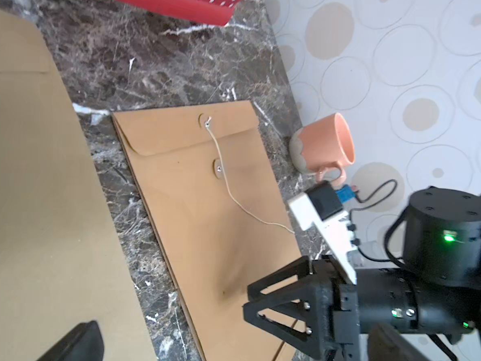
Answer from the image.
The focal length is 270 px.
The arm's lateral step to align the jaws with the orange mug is 6 inches right.
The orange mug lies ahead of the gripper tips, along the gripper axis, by 15 inches.
